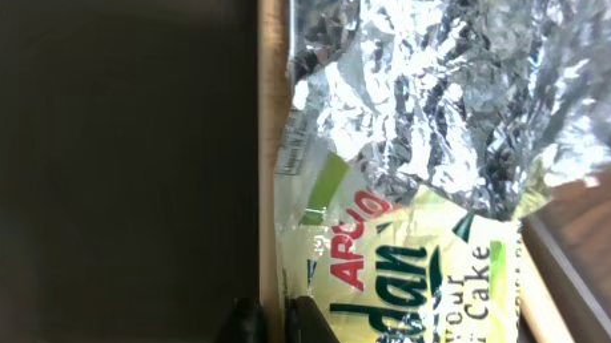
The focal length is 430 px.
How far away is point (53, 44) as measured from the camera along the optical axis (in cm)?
11.4

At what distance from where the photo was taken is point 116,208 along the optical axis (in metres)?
0.115

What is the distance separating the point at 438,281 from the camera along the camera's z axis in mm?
105

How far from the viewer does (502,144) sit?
4.68 inches

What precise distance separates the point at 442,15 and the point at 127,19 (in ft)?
0.282

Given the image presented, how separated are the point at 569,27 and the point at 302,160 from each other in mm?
86

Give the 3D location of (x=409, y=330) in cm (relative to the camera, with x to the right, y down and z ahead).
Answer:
(2.4, 3.7, 10.3)

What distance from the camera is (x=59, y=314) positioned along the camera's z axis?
0.373 feet

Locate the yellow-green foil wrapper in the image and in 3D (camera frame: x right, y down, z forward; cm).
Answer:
[433,125], at (3.3, -1.2, 11.5)

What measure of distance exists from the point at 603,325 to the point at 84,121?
157 millimetres

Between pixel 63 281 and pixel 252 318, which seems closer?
pixel 252 318

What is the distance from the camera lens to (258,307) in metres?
0.087

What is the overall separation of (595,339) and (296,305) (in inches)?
3.80

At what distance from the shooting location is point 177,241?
11.7 centimetres

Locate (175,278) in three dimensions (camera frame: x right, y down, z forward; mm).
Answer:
(-36, 29, 117)

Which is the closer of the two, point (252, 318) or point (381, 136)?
point (252, 318)

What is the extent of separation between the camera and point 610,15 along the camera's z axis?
0.127 m
